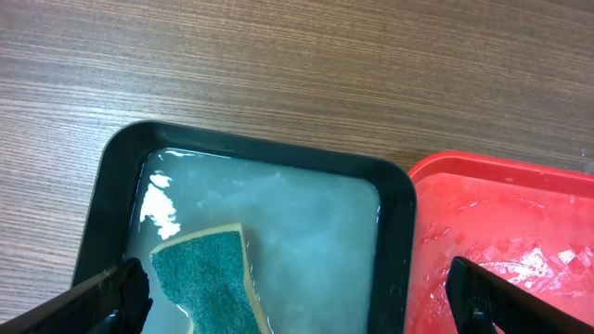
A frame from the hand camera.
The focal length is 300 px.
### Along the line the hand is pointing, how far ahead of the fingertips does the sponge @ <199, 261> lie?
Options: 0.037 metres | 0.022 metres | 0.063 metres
0.063 metres

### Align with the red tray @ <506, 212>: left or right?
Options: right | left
right

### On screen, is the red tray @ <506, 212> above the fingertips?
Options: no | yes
yes

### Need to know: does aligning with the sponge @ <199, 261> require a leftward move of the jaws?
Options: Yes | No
Yes

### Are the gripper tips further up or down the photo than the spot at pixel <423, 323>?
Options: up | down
up

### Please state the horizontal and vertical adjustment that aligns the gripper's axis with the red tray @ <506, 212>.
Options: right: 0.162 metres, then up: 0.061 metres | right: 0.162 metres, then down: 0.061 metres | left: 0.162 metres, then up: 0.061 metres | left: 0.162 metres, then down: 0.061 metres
right: 0.162 metres, then down: 0.061 metres

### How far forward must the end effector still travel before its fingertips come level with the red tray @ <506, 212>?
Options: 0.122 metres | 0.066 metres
0.122 metres

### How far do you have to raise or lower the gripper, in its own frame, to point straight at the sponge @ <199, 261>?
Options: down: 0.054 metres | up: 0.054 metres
down: 0.054 metres

